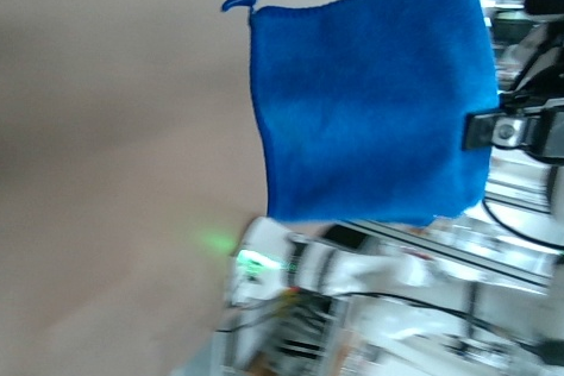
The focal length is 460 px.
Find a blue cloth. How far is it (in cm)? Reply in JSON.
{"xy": [369, 80], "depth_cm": 28.3}
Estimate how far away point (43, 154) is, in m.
0.520
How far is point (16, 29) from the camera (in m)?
0.444
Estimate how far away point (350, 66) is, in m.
0.284
